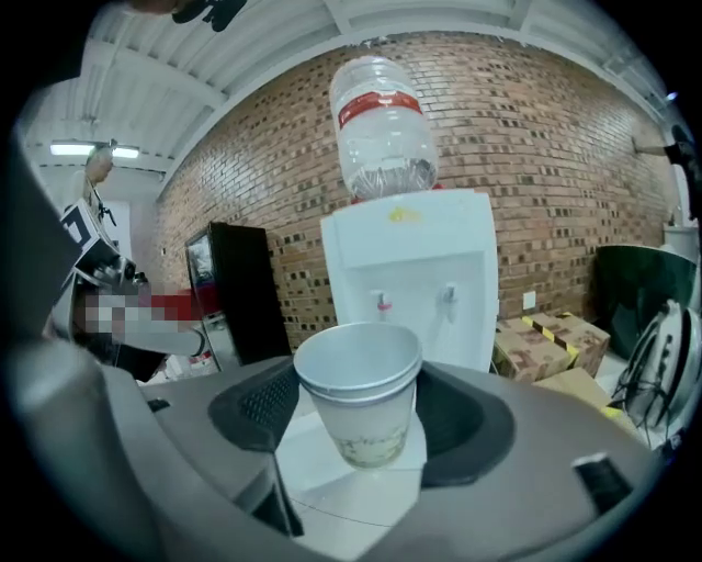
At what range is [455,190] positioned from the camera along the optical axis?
0.22m

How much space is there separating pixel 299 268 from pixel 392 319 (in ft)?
2.71

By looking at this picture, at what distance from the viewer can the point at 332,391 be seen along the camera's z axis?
67mm

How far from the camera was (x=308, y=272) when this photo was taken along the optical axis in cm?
97.5

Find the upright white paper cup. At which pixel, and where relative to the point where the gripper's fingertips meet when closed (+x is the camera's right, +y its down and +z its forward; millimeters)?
(359, 401), offset (10, 3, -40)

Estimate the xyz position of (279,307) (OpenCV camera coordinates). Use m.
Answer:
(-0.495, 0.196, 1.065)

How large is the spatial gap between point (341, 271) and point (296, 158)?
0.98 meters

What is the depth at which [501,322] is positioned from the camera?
67.7 cm

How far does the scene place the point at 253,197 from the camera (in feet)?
3.28

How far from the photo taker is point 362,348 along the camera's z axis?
109 mm

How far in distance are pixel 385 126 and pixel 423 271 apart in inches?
11.59

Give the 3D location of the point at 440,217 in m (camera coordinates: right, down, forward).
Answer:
(0.138, -0.095, 0.230)

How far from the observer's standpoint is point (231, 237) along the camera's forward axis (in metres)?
0.75

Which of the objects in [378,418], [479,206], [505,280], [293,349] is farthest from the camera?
[293,349]

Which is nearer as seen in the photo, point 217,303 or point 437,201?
point 437,201

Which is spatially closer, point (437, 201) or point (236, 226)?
point (437, 201)

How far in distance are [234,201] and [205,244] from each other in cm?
62.4

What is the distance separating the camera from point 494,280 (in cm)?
22.6
